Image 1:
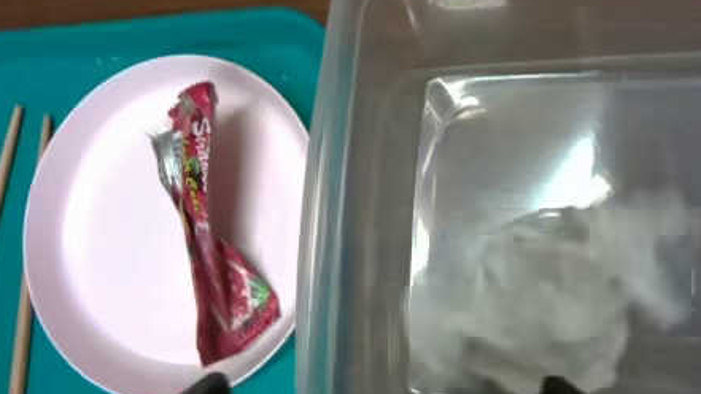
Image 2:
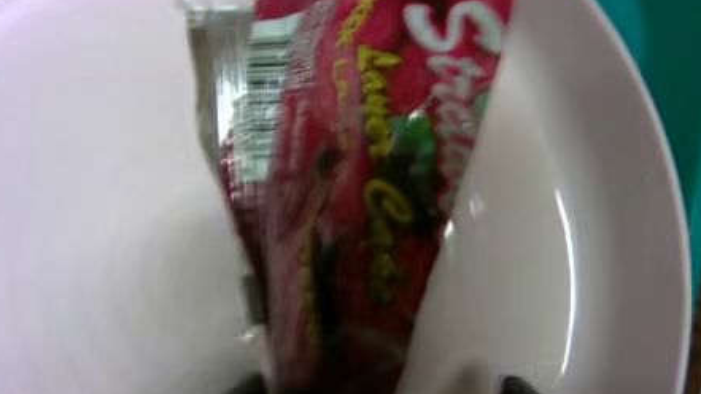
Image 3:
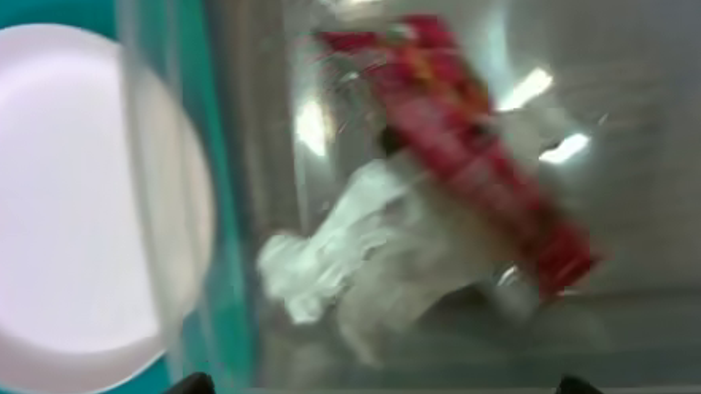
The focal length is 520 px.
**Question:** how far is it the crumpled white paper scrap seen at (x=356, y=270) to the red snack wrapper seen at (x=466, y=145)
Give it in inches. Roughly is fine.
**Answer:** ~2 inches

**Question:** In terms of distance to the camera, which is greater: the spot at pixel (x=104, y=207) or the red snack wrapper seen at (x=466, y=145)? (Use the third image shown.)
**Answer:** The farther one is the spot at pixel (x=104, y=207).

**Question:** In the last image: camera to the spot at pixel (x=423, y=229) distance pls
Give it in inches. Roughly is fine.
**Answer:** It's 7 inches away.

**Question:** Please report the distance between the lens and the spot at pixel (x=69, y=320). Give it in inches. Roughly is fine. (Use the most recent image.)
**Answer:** Looks like 11 inches.

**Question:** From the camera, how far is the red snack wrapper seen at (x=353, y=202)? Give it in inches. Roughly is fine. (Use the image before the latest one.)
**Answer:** 3 inches, roughly.

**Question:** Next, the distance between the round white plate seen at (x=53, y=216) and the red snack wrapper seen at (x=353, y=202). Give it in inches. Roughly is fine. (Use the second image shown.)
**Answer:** Close to 3 inches.

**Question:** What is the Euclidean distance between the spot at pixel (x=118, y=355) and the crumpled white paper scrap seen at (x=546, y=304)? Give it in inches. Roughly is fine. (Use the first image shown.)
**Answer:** Just about 9 inches.

